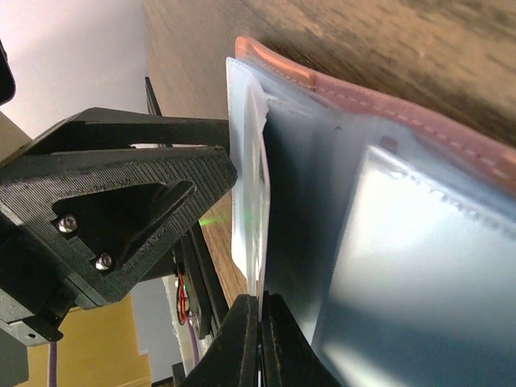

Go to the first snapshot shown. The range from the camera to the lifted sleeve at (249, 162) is 11 cm.
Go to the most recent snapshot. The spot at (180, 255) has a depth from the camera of 33 cm.
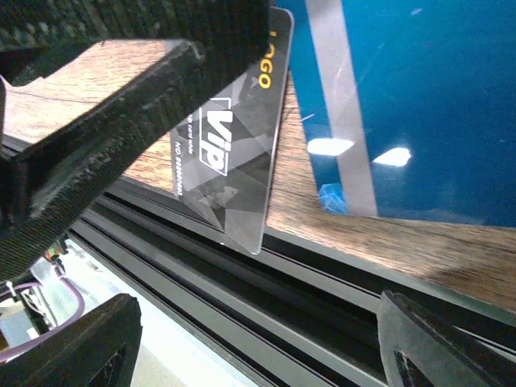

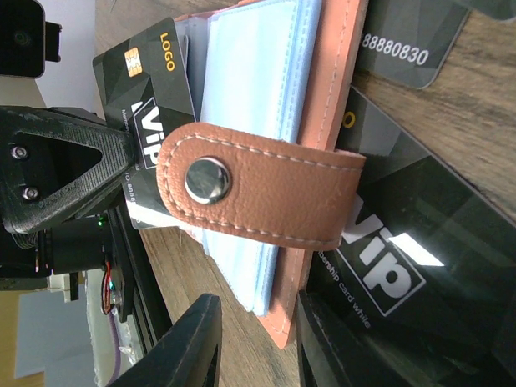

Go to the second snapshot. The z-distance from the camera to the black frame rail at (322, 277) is 12 cm.
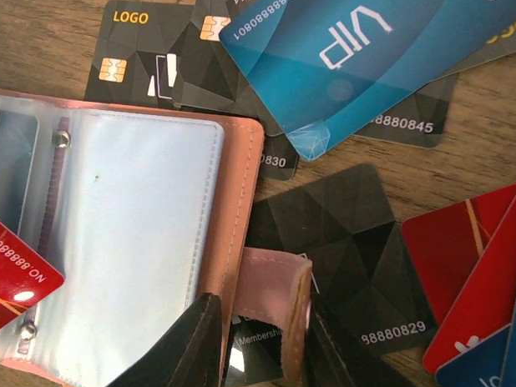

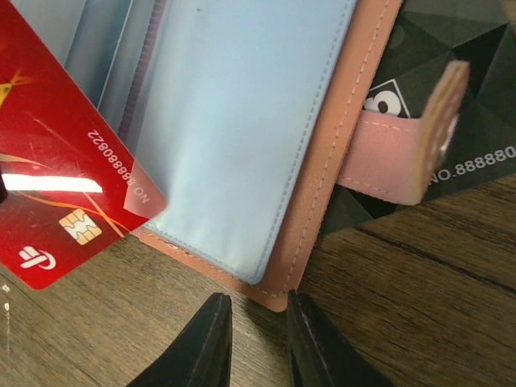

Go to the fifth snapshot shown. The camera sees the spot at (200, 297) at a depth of 11 cm.
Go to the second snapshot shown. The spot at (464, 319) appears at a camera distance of 9 cm.
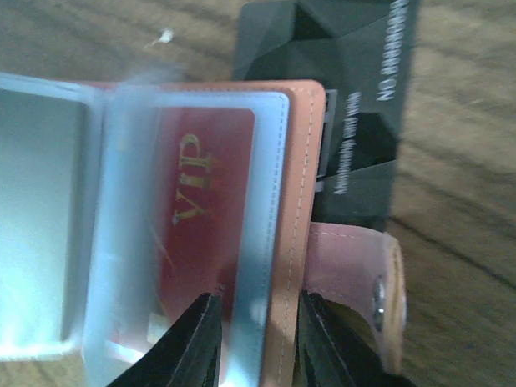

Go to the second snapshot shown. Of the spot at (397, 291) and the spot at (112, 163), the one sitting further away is the spot at (397, 291).
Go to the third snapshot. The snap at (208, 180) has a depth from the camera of 7 cm.
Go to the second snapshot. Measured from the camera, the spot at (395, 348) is 8 cm away.
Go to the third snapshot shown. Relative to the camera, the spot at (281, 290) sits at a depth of 10 cm.
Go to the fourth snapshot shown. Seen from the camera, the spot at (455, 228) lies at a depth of 9 cm.
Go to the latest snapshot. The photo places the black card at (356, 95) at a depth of 9 cm.
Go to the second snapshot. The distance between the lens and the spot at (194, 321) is 20 cm.
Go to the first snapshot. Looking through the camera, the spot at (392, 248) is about 7 cm away.
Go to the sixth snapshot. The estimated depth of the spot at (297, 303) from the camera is 9 cm.
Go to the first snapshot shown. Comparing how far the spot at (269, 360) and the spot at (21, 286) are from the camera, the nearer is the spot at (269, 360).
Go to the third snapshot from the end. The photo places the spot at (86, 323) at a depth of 11 cm.
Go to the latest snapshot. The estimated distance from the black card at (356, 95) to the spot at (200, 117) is 5 cm.
